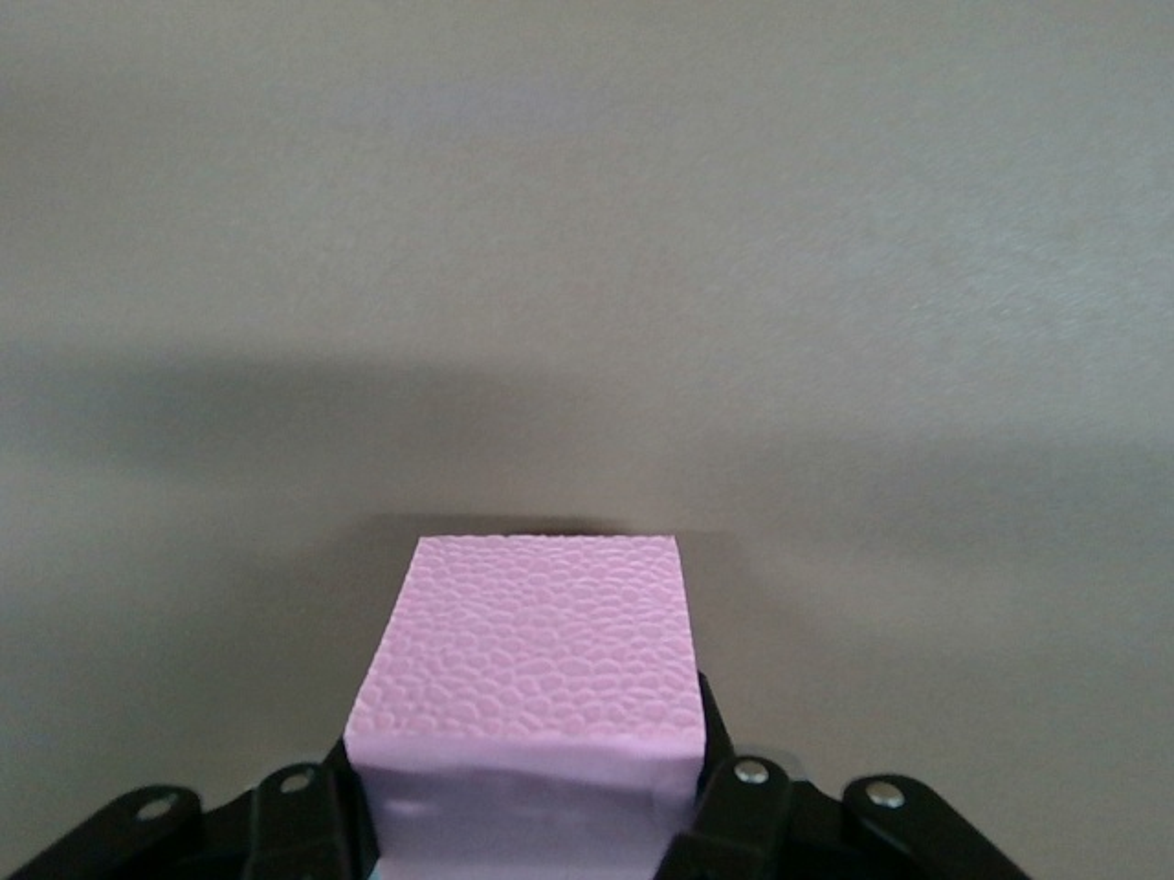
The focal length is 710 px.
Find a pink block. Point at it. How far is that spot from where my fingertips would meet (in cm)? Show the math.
Where the fingertips would meet: at (544, 701), depth ≈ 16.4 cm
Pink block: at (527, 723), depth ≈ 11.1 cm
Forward = object depth - fingertip depth = 11.1 - 16.4 = -5.3 cm
Right of the fingertips ≈ 0.1 cm
Down from the fingertips ≈ -1.6 cm
Straight-line distance = √(forward² + right² + down²) = √((-5.3)² + 0.1² + (-1.6)²) = 5.5 cm
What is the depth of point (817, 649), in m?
0.20
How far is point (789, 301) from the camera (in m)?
0.18
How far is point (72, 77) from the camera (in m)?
0.19
